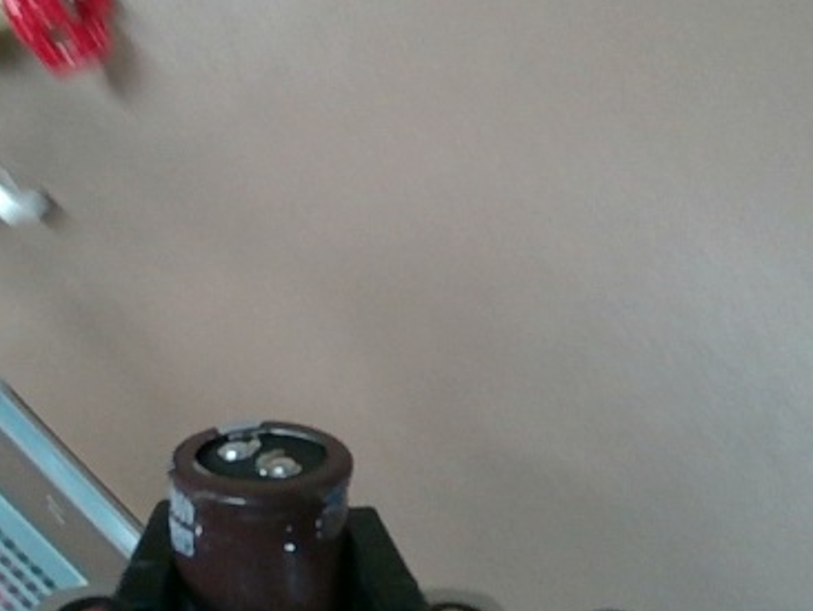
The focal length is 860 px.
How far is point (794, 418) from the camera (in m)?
0.290
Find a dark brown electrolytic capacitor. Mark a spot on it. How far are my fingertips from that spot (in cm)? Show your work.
Where the fingertips would meet: pixel (270, 581), depth ≈ 16.4 cm
Dark brown electrolytic capacitor: pixel (261, 489), depth ≈ 12.7 cm
Forward = object depth - fingertip depth = 12.7 - 16.4 = -3.7 cm
Right of the fingertips ≈ 0.1 cm
Down from the fingertips ≈ -2.8 cm
Total distance = sqrt(forward^2 + right^2 + down^2) = sqrt((-3.7)^2 + 0.1^2 + (-2.8)^2) = 4.6 cm
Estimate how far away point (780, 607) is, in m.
0.302
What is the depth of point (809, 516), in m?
0.296
